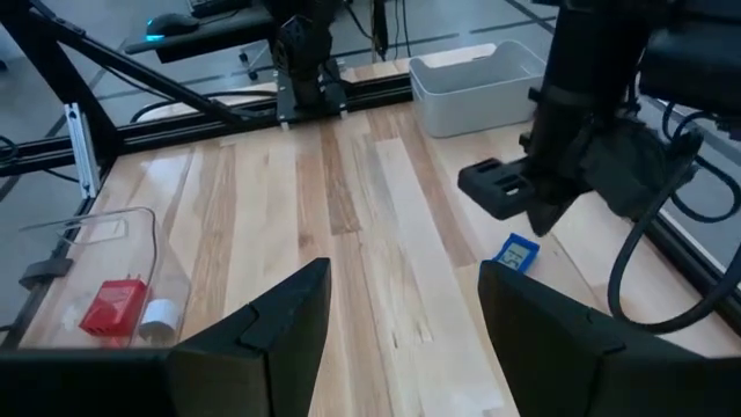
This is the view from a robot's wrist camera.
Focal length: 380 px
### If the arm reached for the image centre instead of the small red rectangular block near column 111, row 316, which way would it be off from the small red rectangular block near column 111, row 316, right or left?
right

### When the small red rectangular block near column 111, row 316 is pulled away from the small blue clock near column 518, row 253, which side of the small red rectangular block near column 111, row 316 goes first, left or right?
left

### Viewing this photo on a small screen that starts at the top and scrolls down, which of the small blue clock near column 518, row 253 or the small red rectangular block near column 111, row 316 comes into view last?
the small red rectangular block

